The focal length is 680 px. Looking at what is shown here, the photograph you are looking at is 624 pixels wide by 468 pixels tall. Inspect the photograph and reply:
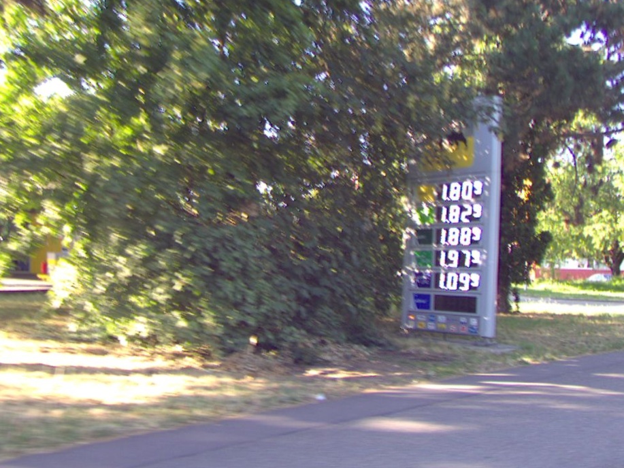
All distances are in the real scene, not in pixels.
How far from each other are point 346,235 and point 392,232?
3405 millimetres

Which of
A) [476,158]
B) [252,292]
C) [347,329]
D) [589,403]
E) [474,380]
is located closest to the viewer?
[589,403]

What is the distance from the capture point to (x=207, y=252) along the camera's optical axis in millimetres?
8785

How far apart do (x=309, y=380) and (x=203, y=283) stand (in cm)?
217

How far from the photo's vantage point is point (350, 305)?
550 inches

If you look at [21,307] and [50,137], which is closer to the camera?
[50,137]

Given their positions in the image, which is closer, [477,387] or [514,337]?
[477,387]

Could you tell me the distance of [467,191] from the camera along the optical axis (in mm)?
12521

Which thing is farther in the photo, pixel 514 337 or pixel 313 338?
pixel 514 337

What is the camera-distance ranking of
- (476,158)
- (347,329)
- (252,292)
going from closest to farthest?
(252,292) < (347,329) < (476,158)

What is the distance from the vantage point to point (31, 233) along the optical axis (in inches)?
342

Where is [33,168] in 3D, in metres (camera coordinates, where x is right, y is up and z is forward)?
(-3.50, 0.81, 8.17)

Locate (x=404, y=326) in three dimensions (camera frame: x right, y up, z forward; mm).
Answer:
(1853, -1835, 14313)

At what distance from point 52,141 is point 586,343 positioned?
9.47 m

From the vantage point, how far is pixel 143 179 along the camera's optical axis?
8.46 meters

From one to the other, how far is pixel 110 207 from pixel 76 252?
2500 mm

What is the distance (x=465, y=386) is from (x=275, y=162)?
3.89m

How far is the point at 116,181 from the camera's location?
26.3ft

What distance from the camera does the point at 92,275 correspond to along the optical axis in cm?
898

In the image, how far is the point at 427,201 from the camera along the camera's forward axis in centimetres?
1308

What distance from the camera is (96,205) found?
866cm

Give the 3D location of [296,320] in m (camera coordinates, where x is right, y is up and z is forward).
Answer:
(-0.26, -1.30, 10.60)

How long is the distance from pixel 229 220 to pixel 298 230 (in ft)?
4.29
